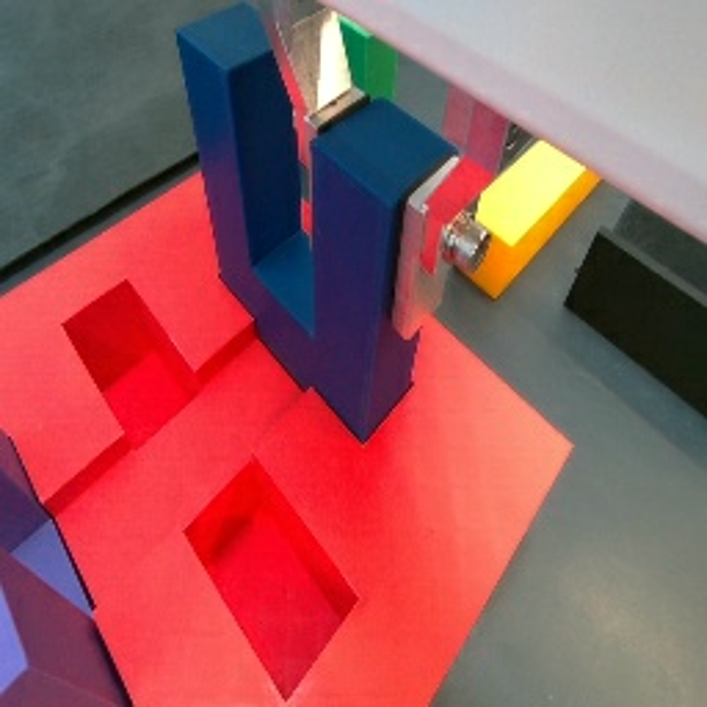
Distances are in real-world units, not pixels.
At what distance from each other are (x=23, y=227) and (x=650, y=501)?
0.405 m

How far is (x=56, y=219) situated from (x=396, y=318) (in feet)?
0.918

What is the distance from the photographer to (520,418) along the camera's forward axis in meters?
0.187

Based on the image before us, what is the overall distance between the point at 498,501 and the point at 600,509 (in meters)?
0.094

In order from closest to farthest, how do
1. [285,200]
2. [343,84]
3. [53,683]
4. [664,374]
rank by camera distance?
[53,683] → [343,84] → [285,200] → [664,374]

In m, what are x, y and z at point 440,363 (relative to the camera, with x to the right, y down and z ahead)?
(0.044, 0.002, 0.200)

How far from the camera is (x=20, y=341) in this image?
0.199 meters

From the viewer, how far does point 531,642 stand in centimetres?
19.4

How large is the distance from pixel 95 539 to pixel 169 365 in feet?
0.287

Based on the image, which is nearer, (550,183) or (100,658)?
(100,658)

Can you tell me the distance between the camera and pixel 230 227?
188mm

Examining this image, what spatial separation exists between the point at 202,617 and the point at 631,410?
248 mm

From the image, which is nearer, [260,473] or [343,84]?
[343,84]

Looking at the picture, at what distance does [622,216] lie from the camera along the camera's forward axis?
1.015ft

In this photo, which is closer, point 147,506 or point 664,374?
point 147,506

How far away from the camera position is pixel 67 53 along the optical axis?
0.302 m

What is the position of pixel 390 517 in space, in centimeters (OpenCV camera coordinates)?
(1.7, 4.6, 16.5)

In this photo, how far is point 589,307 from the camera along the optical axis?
0.919 ft

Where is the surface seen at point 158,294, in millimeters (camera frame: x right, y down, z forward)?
(-93, -23, 215)

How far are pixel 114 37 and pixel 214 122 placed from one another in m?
0.229

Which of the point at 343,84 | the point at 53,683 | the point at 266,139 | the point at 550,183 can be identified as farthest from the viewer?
the point at 550,183

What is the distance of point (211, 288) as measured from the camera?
0.218 metres

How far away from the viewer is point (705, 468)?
238mm
